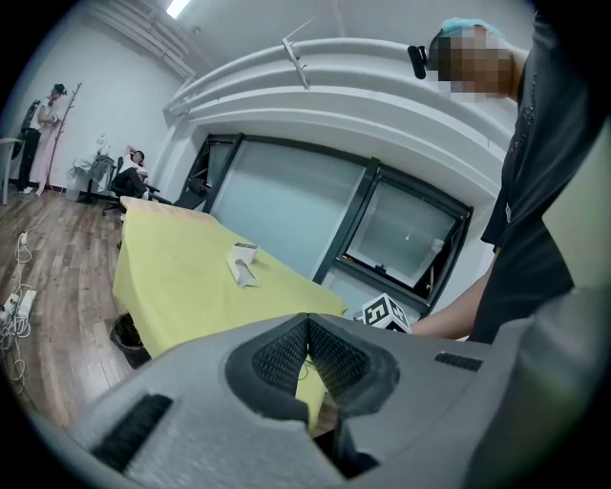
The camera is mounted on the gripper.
Q: quick q: the spot at <185, 287> farther from cam than the spot at <228, 120>? Write 1 for yes and 0 for no.
A: 0
Q: How far apart, point to point, are the spot at <185, 287> and the spot at <335, 176>? (Unit: m) Just the number.
A: 1.338
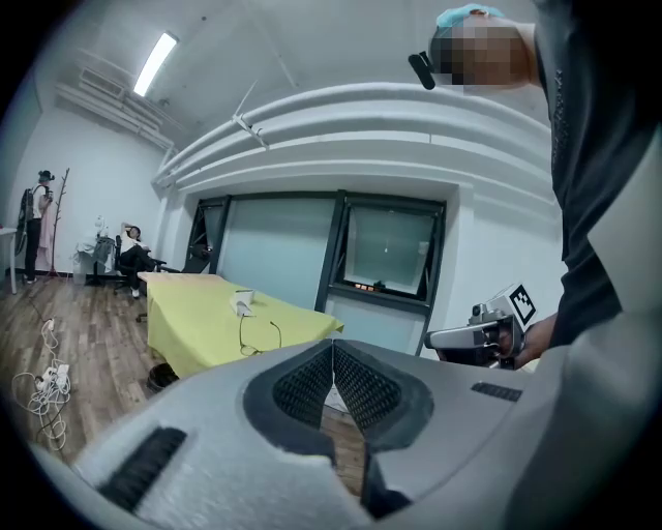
Q: quick q: the spot at <327, 155> farther from cam than the spot at <468, 239>? Write 1 for yes and 0 for no.
A: 1
Q: How far apart, point to point, are the spot at <247, 162> and the spot at <226, 218>? (Unit: m) Just the number.
A: 0.955
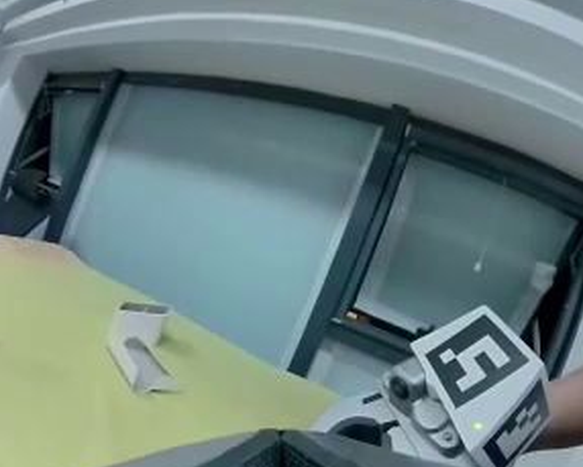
Q: quick q: the spot at <80, 60> farther from cam than the spot at <319, 139>? Write 1 for yes and 0 for no.
A: 1
Q: How far apart, point to point, are the spot at <319, 286> and the spot at <437, 325>? (Unit: m) Just the number.
A: 0.591
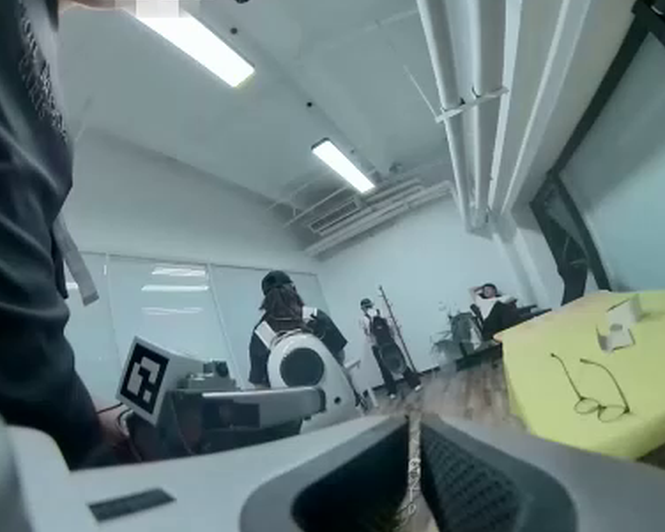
Q: quick q: the spot at <306, 287> farther from cam than the spot at <395, 119>? Write 1 for yes and 0 for no.
A: 1
Q: How far apart, point to point, are the spot at <480, 202> and the spot at <305, 255>? (Unit: m) Just the number.
A: 2.983
